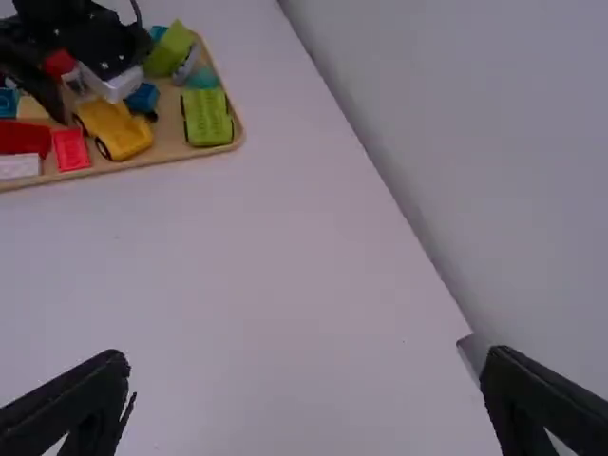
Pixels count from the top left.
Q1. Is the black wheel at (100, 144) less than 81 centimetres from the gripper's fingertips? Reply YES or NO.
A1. YES

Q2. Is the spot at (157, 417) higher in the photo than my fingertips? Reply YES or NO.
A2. NO

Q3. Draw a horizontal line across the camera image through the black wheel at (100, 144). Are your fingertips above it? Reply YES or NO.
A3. NO

